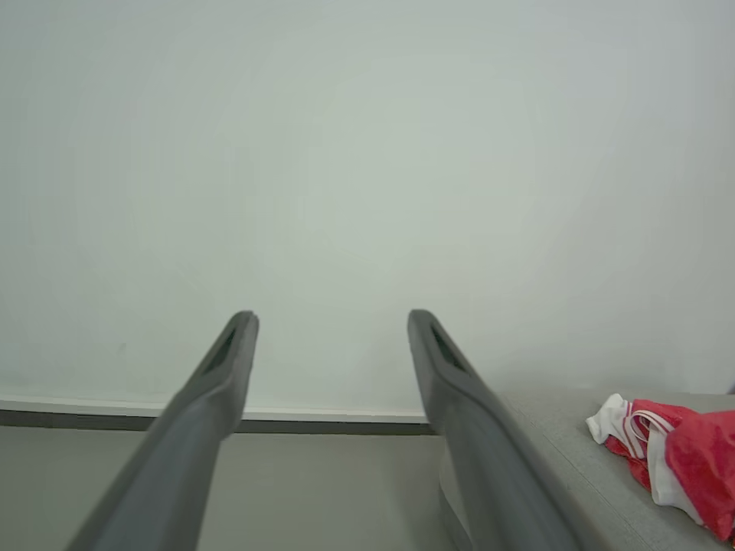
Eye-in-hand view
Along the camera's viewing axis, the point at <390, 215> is 70.0 centimeters out.
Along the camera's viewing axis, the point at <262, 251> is 64.1 centimeters out.
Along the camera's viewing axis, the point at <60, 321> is 56.1 centimeters out.
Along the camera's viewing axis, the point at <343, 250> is 69.4 centimeters out.
